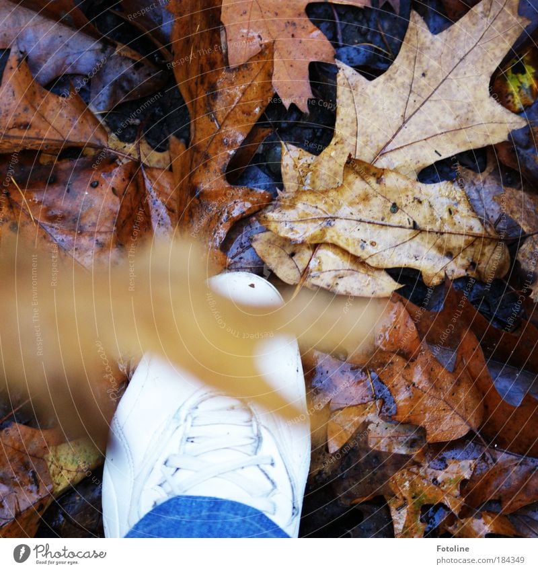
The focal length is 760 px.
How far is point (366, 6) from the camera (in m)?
0.41
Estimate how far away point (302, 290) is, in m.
0.41
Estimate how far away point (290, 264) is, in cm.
40.1
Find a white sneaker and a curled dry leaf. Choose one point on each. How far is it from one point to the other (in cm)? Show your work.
White sneaker: at (209, 433), depth ≈ 40.8 cm
Curled dry leaf: at (393, 223), depth ≈ 39.9 cm
Offset across the image ≈ 14.8 cm
Depth offset = 40.8 − 39.9 = 0.9 cm
Straight-line distance = √(offset across the image² + depth offset²) = √(14.8² + 0.9²) = 14.8 cm
